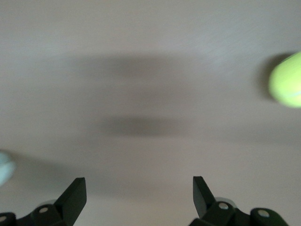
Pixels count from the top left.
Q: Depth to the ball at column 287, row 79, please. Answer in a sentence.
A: Looking through the camera, the ball at column 287, row 79 is about 221mm away.
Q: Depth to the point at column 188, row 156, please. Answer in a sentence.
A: Looking through the camera, the point at column 188, row 156 is about 306mm away.
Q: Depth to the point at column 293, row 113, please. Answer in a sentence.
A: Looking through the camera, the point at column 293, row 113 is about 261mm away.
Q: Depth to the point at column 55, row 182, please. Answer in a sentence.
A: Looking through the camera, the point at column 55, row 182 is about 366mm away.
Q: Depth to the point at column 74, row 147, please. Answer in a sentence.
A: Looking through the camera, the point at column 74, row 147 is about 334mm away.
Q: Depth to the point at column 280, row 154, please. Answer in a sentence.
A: Looking through the camera, the point at column 280, row 154 is about 282mm away.
